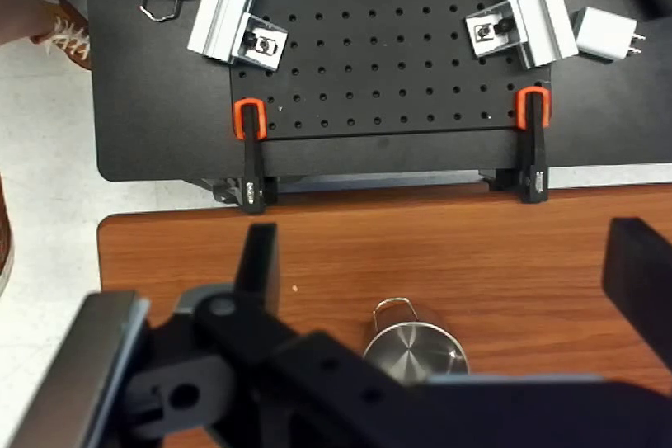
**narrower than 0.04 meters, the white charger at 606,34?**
No

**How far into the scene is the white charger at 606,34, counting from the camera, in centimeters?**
56.4 centimeters

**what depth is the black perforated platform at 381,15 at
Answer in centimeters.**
57.9 centimeters

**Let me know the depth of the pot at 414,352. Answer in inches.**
22.5 inches

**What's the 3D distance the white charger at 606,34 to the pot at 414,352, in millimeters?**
348 millimeters

